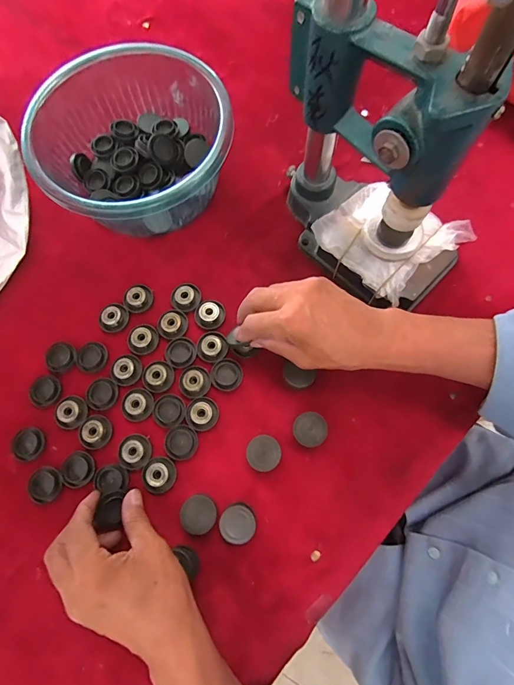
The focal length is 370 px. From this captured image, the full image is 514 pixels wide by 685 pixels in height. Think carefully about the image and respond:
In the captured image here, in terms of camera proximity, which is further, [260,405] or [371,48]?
[260,405]

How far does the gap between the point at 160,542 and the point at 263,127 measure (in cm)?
48.5

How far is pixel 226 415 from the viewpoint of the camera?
37.6cm

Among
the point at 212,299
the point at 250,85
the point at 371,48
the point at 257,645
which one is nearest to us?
the point at 371,48

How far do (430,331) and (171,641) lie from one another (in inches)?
12.36

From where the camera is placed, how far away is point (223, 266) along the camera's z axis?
424 millimetres

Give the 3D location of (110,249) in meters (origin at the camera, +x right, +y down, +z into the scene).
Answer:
(-0.175, -0.112, 0.442)

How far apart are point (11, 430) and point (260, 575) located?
0.291 meters

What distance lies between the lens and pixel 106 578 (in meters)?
0.271

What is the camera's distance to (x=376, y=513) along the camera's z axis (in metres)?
0.351

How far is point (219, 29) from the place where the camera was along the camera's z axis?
523 mm

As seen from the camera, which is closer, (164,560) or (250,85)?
(164,560)

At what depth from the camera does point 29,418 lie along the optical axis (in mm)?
389

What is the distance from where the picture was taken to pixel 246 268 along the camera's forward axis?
0.424m

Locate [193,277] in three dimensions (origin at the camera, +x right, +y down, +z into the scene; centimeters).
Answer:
(-7.3, -7.4, 42.1)

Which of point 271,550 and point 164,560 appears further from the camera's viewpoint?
point 271,550

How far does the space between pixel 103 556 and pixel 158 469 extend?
88 millimetres

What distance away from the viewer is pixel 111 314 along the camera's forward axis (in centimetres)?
40.2

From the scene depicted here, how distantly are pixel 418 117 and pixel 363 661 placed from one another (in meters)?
0.534

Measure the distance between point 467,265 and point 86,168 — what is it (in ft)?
1.515

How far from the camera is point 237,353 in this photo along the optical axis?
39.1 cm

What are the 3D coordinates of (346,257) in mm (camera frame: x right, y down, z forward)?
(94, -89, 387)

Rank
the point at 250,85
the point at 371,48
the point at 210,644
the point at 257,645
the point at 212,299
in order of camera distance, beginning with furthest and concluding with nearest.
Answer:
the point at 250,85 > the point at 212,299 > the point at 257,645 > the point at 210,644 > the point at 371,48
